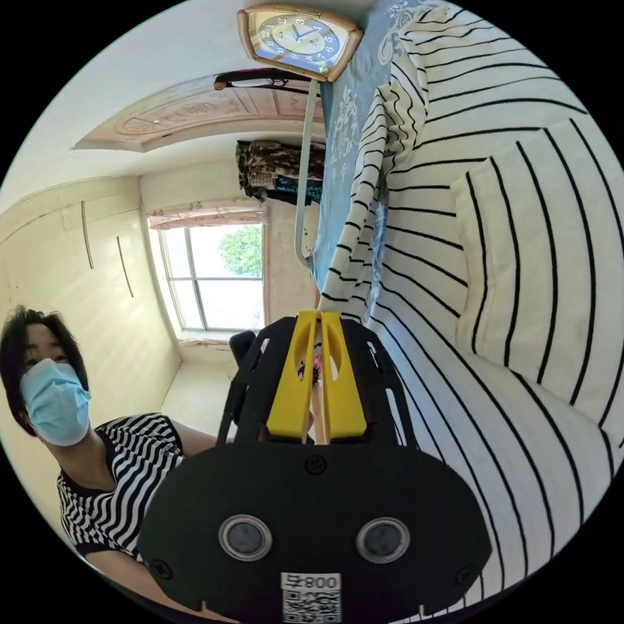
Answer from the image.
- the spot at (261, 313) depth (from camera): 4175mm.
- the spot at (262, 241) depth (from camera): 3189mm.
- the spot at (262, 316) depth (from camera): 4220mm.
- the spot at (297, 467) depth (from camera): 42mm.
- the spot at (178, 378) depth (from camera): 3841mm.
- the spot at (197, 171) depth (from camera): 2335mm.
